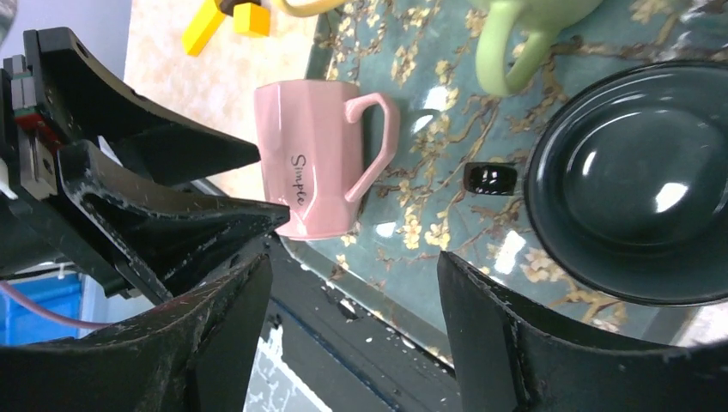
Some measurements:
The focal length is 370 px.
To bring the tool in line with the green mug at <547, 17>, nudge it right.
The z-distance from the camera to the green mug at <547, 17> is 17.9 cm.
Measured from the camera, the tray at <392, 45> is 28.8 cm away.
